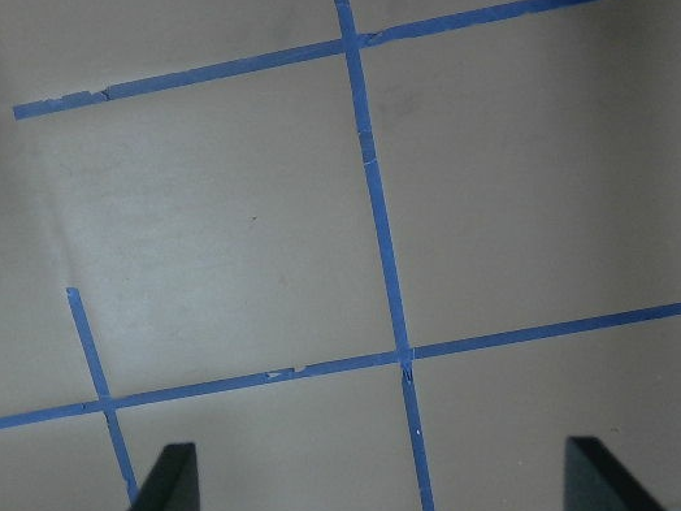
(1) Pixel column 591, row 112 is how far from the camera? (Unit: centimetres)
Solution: around 42.7 centimetres
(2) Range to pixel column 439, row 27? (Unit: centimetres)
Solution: around 41.3 centimetres
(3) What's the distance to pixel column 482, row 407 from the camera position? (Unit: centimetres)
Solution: around 49.2 centimetres
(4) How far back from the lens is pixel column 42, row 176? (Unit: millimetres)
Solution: around 445 millimetres
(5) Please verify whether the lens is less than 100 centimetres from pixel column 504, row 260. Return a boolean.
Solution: true
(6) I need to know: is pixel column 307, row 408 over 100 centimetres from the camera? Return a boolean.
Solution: false
